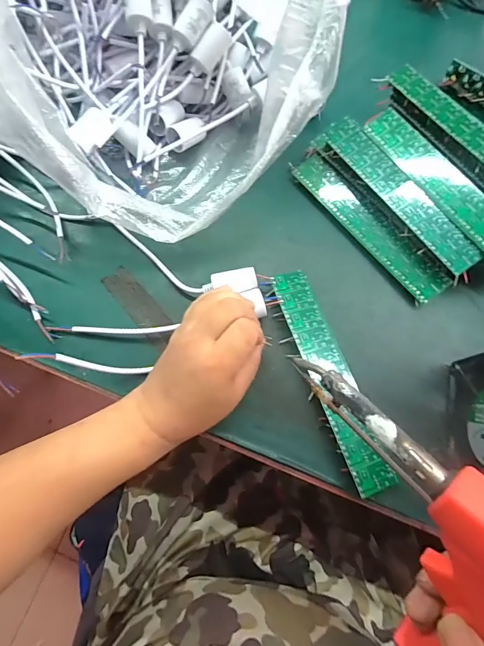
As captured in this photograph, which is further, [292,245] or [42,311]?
[292,245]

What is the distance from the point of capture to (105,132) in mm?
354

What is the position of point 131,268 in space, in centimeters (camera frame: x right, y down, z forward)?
(-11.8, -6.2, 37.3)

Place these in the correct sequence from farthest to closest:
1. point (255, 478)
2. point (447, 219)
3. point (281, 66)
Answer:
1. point (255, 478)
2. point (447, 219)
3. point (281, 66)

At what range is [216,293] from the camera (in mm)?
306

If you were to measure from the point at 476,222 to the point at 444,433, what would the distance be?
0.200 meters

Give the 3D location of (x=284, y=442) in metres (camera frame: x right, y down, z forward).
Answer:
(0.037, 0.103, 0.337)

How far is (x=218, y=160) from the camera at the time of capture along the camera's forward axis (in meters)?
0.410

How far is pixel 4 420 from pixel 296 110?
3.355 feet

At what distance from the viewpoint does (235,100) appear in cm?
39.1

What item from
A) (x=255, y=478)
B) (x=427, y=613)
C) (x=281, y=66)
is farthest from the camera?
(x=255, y=478)

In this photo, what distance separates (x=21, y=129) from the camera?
0.264m

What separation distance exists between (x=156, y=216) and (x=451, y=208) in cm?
29.2

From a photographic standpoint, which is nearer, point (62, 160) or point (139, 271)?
point (62, 160)

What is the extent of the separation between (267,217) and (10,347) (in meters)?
0.297

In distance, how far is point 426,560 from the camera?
0.225 meters

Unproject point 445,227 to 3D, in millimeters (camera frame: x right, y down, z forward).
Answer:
(200, -98, 353)

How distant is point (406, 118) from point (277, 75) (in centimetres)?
15.2

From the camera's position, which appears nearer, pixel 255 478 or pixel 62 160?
pixel 62 160

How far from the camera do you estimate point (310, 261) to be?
383mm

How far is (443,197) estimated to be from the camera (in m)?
0.354

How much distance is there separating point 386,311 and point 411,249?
2.79 inches

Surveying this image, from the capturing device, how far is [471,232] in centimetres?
34.6
